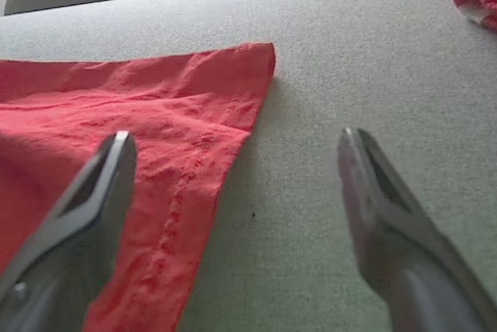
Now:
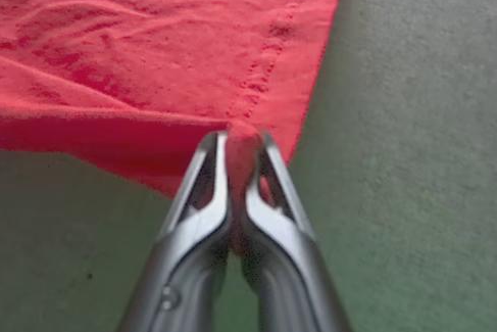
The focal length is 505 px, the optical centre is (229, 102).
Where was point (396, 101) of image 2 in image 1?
[402, 80]
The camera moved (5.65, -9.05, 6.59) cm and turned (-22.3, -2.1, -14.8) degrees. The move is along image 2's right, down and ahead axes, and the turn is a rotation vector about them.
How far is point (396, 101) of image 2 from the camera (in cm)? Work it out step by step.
Match in image 1: (402, 80)
Lens distortion: small
With the camera's turn undone = (402, 80) rotated by (22.3, 2.1, 14.8) degrees = (465, -76)
Parallax in y = -76 - 101 = -177 px
Pixels from centre = -76 - 102 = -178 px
Depth = (focal length * move down - pixels from centre * move ahead) / parallax = (505 * (-9.05) - (-178) * 6.59) / (-177) = (-4570.25 - (-1173.02)) / (-177) = -3397.23 / (-177) = 19.2 cm
